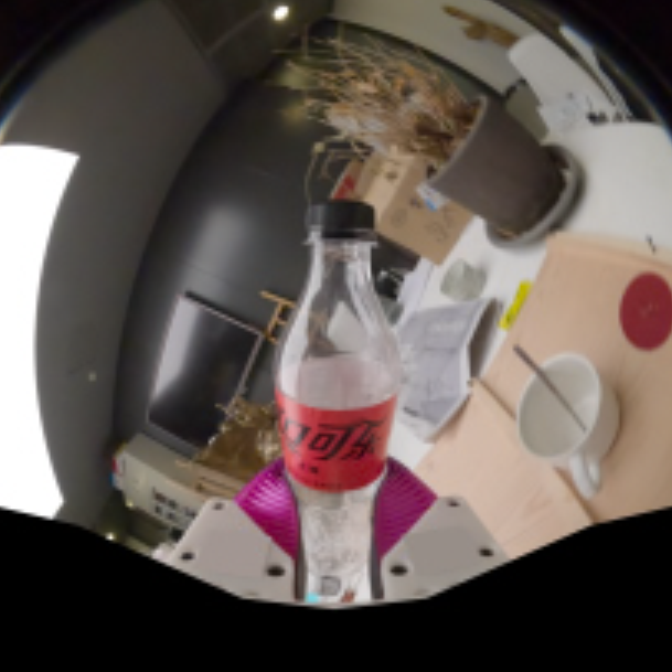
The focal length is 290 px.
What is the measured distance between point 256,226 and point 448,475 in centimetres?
240.2

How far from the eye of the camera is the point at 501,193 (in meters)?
0.347

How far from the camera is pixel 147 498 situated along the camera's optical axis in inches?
99.03

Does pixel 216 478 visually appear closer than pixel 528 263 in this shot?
No

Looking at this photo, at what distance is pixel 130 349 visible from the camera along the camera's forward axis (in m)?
2.524

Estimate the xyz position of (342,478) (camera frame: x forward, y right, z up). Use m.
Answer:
(0.101, 0.003, -0.054)

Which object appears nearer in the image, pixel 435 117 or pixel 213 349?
pixel 435 117

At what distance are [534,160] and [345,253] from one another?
1.426ft

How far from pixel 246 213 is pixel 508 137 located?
2368 millimetres

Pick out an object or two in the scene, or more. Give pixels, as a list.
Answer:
- light wooden board (637, 388)

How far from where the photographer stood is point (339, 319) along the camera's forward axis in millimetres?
94

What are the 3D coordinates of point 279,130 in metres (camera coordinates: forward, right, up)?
(2.099, -0.509, 1.874)

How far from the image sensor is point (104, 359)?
2224 millimetres

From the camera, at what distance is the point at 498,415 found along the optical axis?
319 millimetres

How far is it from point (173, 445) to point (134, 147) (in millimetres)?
3029

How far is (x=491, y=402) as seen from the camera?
342 mm

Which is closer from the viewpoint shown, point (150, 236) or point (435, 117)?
point (435, 117)

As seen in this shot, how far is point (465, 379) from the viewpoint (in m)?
0.419
